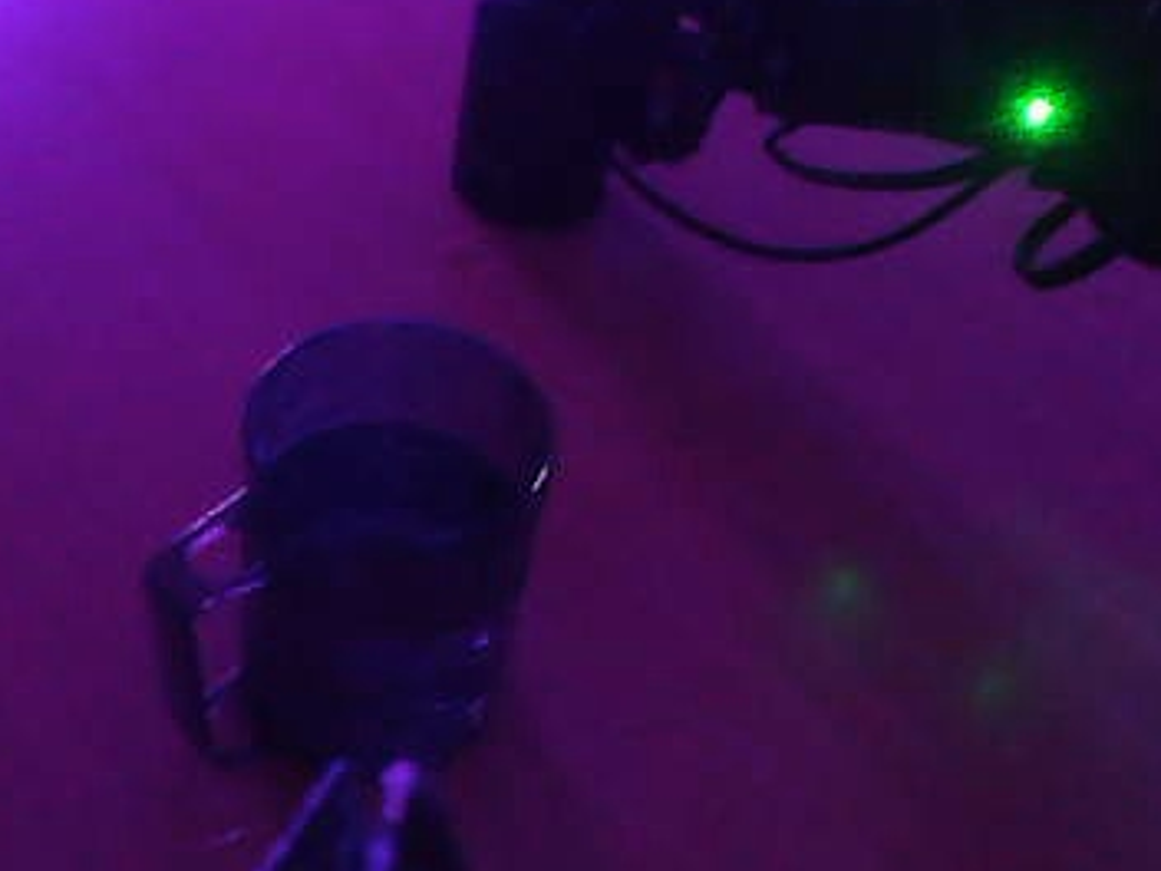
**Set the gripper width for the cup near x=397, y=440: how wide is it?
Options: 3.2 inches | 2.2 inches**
3.2 inches

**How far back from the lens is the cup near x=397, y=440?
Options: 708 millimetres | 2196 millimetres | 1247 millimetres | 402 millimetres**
402 millimetres

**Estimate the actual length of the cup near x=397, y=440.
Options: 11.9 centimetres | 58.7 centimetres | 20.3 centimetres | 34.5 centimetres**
11.9 centimetres

